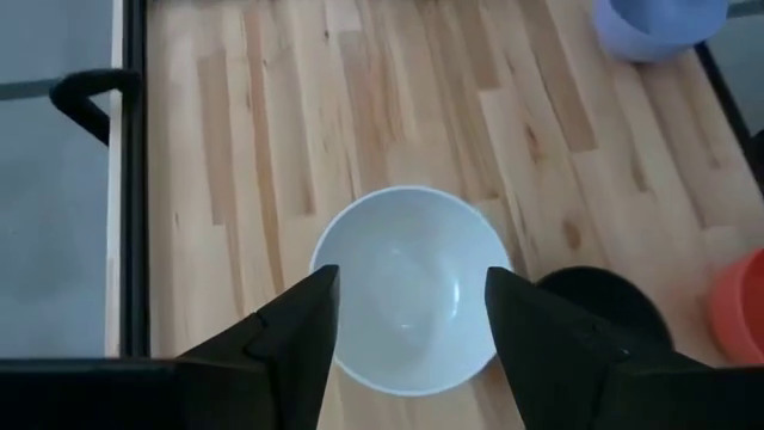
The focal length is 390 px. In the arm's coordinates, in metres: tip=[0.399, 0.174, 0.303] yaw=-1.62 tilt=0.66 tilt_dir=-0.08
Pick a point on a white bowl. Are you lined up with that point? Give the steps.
White bowl: pixel (411, 287)
Where the gripper would land if lowered vertically: (392, 324)
Error right in the image ≈ 0.017 m
Error up in the image ≈ 0.033 m
Image right, in the arm's axes = (cos(yaw), sin(yaw)) = (cos(-1.62), sin(-1.62)) = (-0.049, -0.999)
Image up, in the arm's axes = (-sin(yaw), cos(yaw)) = (0.999, -0.049)
Move = error right * image right + error up * image up = 0.017 * (-0.049, -0.999) + 0.033 * (0.999, -0.049) = (0.032, -0.019) m
New position = tip + move = (0.399, 0.174) + (0.032, -0.019) = (0.431, 0.155) m
Length of the move = sqrt(0.032^2 + (-0.019)^2) = 0.037 m
Lined up (within 0.02 m)? 0.037 >= 0.02, so no
